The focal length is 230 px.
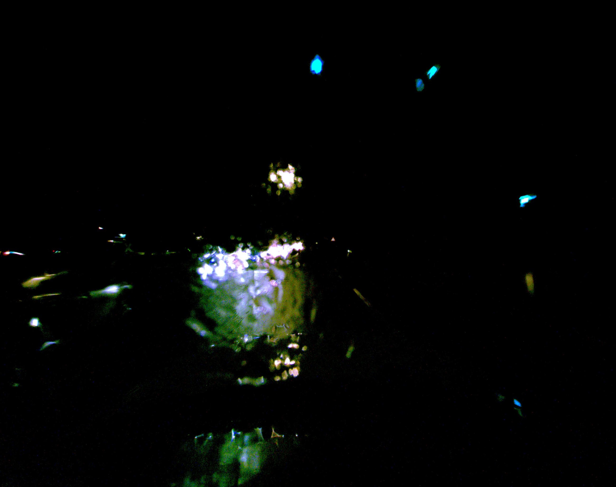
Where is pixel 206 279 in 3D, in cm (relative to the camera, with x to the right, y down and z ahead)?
(-526, 184, 1150)

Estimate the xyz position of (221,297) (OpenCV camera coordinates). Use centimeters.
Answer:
(-286, 172, 723)

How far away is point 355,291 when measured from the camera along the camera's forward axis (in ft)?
25.9

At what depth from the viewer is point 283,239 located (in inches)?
1003

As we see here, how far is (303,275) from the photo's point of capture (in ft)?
39.2

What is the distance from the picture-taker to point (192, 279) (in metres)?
11.6

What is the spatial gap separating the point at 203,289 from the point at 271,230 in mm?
16924

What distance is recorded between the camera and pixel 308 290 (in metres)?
8.19

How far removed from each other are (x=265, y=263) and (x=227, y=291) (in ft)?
37.3

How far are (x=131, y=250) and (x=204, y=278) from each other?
8811mm

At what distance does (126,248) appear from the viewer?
54.2 ft

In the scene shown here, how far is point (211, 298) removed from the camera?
23.5ft

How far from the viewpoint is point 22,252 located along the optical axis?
3327cm

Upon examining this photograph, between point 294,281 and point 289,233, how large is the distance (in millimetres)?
15763

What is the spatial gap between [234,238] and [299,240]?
9548 millimetres

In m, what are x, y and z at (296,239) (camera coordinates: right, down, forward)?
(-1.75, -0.33, 25.50)

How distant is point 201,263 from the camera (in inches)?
906
